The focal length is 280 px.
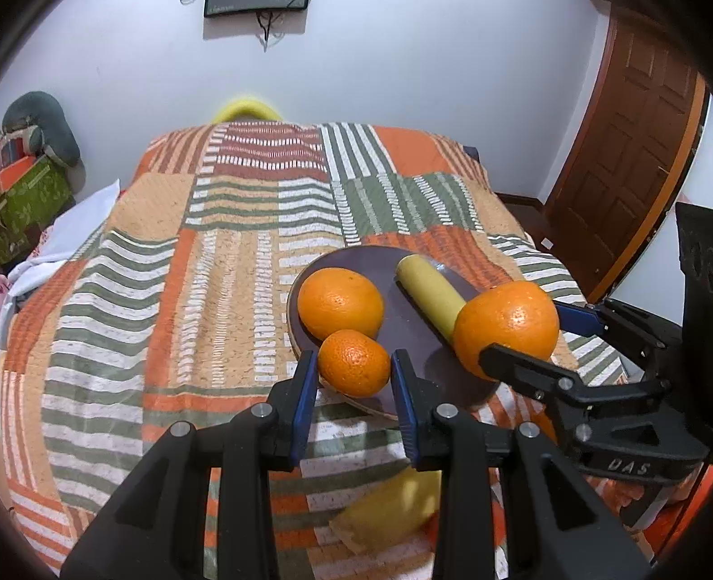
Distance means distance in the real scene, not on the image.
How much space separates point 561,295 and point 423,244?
20.7cm

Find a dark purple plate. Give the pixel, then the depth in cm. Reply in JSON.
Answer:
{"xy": [405, 326], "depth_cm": 23.7}

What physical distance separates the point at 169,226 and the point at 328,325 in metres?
0.242

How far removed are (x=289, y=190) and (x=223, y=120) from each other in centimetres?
92.2

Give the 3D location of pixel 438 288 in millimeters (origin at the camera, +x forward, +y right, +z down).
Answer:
(236, 72, -1)

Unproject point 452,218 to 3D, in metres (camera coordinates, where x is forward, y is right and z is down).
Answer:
(0.355, 0.132, -0.097)

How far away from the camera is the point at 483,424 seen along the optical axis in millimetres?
72

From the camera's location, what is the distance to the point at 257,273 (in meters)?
0.255

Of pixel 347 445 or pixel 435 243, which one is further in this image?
pixel 435 243

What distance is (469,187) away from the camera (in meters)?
0.425

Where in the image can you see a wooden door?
(626, 154)

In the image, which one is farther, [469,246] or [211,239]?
[469,246]

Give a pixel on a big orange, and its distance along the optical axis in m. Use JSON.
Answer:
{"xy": [507, 333], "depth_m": 0.125}

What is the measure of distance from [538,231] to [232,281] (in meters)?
1.996

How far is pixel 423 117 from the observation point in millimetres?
1166

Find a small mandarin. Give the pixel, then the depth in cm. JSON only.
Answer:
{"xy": [354, 369], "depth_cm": 11.4}

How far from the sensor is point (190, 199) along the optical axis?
0.299 m

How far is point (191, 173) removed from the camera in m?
0.316

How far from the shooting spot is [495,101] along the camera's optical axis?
1136 mm

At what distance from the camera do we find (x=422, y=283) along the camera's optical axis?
0.245 meters

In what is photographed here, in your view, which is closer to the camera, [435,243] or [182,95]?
[435,243]

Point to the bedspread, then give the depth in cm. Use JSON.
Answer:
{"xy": [175, 289], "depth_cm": 21.1}
